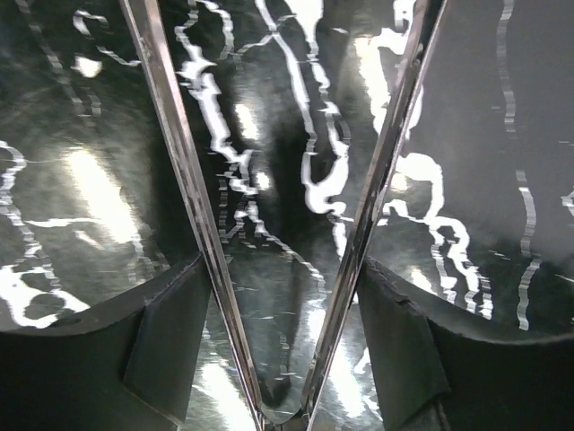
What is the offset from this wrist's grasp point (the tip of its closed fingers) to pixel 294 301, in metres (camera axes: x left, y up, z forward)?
(-0.005, -0.021, 0.023)

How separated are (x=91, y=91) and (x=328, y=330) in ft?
0.494

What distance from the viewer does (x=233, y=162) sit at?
142mm

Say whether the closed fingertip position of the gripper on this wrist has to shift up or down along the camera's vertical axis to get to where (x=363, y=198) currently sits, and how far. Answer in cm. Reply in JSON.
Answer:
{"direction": "up", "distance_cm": 2.8}

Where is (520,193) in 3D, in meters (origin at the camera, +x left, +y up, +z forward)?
(-0.122, 0.013, 0.182)

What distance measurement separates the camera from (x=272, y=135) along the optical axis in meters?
0.142

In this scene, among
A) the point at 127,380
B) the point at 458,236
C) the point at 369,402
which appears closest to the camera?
the point at 127,380

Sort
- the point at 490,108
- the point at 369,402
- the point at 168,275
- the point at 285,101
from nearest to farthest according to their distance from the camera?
the point at 168,275 → the point at 285,101 → the point at 490,108 → the point at 369,402

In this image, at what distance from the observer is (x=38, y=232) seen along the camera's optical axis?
13.3 cm

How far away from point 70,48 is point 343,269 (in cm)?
14.2

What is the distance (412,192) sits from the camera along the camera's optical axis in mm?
167

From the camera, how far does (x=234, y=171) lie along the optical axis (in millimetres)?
144

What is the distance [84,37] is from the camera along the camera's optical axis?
116 millimetres

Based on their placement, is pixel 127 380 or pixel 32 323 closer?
pixel 127 380

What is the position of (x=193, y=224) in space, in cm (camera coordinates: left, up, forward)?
(4.0, -0.3, 14.7)

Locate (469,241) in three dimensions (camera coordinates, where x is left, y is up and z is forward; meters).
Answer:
(-0.096, -0.012, 0.185)

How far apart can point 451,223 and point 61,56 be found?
18.1 centimetres

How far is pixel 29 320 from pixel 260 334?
100 millimetres

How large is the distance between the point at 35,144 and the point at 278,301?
0.118 m

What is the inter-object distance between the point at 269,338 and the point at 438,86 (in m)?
0.141

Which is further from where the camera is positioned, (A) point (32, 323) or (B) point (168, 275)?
(A) point (32, 323)

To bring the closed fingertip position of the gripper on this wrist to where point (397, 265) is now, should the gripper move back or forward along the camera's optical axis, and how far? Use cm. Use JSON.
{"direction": "forward", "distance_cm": 3.0}

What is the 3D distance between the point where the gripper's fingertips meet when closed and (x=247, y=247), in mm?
19

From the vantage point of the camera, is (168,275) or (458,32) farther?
(458,32)

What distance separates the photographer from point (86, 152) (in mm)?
128

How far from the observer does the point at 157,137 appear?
13.2cm

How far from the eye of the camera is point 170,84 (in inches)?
5.01
